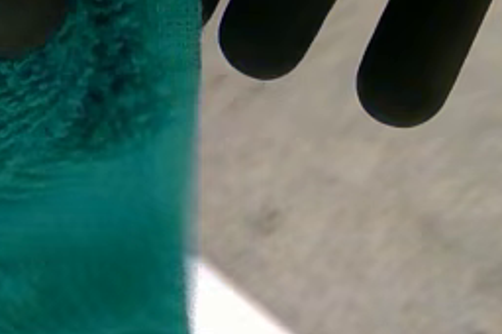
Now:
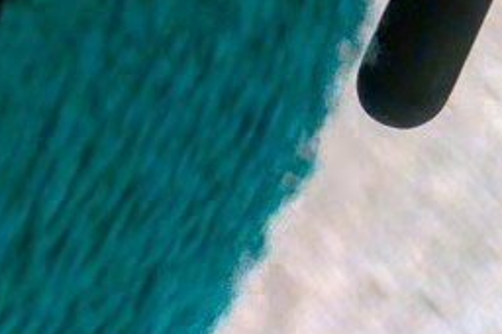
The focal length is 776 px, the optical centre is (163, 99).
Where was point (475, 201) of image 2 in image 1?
hidden
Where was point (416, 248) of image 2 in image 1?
hidden
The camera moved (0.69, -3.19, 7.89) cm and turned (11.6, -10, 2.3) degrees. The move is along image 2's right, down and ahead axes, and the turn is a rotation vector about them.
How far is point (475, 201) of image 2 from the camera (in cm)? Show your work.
In image 1: hidden, so can't triangulate
Estimated depth ≈ 57.9 cm
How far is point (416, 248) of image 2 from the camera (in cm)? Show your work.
In image 1: hidden, so can't triangulate
Estimated depth ≈ 59.9 cm
